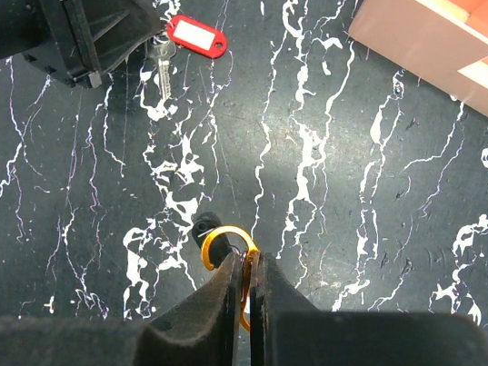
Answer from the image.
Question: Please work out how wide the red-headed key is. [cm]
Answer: 2.1 centimeters.

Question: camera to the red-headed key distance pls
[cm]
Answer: 28.1 centimeters.

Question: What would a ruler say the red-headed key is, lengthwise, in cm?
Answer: 4.9 centimeters.

